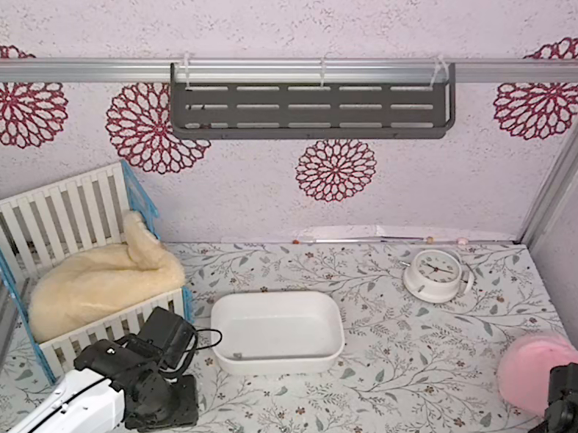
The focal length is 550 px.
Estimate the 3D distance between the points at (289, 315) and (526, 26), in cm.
65.2
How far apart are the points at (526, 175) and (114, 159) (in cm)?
86.0
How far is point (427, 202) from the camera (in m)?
1.22
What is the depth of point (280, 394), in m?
1.00
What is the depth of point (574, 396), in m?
0.65
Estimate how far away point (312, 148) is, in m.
1.11
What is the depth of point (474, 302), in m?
1.14
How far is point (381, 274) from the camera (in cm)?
118.5
